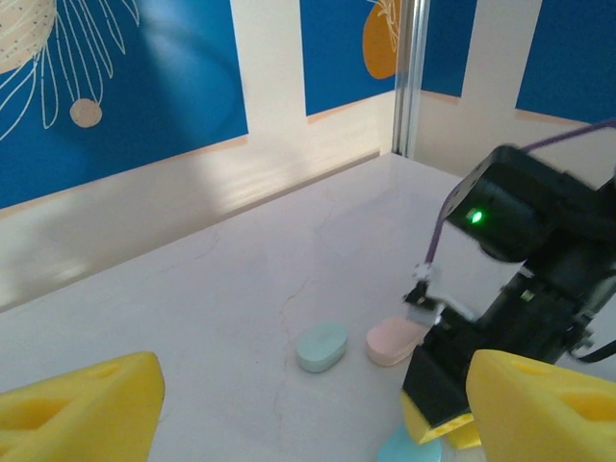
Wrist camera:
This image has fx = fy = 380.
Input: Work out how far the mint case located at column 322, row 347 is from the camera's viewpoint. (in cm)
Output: 38.9 cm.
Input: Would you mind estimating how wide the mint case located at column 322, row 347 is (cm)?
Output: 5.3 cm.
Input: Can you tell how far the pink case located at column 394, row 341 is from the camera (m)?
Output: 0.393 m.
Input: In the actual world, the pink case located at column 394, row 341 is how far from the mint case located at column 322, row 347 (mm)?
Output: 75 mm.
